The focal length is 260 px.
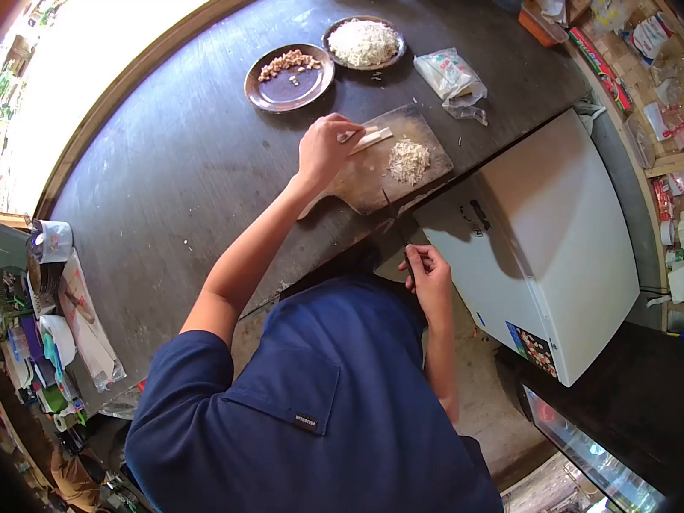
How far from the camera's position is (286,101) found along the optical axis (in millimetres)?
463

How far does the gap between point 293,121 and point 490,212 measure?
1.785 ft

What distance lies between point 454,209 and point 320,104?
1.876 feet

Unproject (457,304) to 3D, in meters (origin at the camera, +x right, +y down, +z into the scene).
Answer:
(0.638, 0.270, 1.346)

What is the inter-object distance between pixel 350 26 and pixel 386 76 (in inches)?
6.49

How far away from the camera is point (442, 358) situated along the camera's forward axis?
15.52 inches

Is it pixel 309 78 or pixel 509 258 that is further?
pixel 509 258

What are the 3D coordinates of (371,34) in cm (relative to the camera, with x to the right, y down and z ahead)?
(6.1, -48.8, 42.1)

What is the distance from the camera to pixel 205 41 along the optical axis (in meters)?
0.474

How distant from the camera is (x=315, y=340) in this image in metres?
0.331

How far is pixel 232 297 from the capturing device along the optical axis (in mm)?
371

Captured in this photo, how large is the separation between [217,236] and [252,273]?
177 millimetres

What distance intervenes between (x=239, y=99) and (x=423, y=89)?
0.410 m

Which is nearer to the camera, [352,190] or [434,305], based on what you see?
[434,305]

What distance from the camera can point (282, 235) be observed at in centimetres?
39.8

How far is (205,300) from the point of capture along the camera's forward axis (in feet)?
1.107

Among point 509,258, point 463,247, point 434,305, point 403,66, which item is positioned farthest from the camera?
point 463,247

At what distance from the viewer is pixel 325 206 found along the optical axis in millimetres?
485

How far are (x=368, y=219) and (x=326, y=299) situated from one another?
0.169 metres

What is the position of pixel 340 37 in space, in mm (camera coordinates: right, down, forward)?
(-9, -491, 437)

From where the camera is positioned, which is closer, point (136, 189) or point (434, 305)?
point (434, 305)

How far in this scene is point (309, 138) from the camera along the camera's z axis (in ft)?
1.267

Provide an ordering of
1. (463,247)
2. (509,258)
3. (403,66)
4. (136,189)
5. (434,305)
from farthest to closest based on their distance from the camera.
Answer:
(463,247) → (509,258) → (136,189) → (403,66) → (434,305)
